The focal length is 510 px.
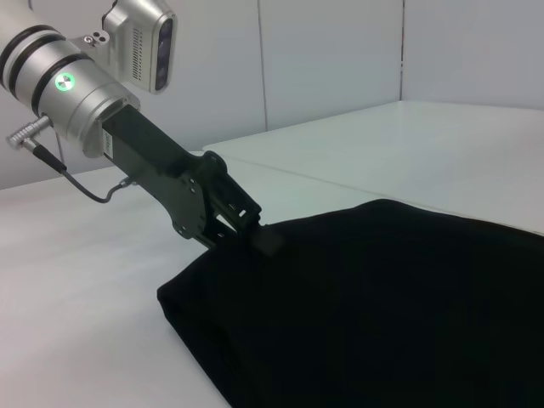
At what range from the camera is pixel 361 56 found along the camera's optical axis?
3.821 ft

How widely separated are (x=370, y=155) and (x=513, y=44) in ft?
1.55

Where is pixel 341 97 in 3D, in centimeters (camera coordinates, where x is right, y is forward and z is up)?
(14.4, 116.5, 24.3)

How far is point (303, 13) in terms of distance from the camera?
3.432 ft

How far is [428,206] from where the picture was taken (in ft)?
1.82

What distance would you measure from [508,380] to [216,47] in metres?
0.81

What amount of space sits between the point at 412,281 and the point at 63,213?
0.43 metres

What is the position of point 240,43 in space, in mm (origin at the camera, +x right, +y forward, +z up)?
(-69, 986, 307)

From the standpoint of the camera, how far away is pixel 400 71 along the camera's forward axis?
1246 mm

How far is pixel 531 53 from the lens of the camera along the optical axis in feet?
3.33

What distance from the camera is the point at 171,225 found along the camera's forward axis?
55.8 cm

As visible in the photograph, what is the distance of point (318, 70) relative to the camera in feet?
3.63

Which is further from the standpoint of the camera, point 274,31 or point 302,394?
point 274,31

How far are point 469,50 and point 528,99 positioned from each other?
0.16 meters

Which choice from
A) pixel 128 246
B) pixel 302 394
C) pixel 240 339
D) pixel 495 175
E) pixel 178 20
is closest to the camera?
pixel 302 394

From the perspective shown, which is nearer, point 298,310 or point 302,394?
point 302,394

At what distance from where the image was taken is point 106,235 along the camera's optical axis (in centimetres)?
54.8

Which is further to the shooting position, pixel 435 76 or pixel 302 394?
pixel 435 76

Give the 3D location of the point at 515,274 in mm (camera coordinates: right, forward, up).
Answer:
(180, 393, -52)

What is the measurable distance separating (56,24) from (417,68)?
0.78 m

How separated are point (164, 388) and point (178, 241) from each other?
227 millimetres

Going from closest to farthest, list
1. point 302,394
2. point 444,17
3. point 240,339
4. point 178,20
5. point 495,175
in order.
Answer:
1. point 302,394
2. point 240,339
3. point 495,175
4. point 178,20
5. point 444,17

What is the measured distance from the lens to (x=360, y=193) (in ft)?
2.02
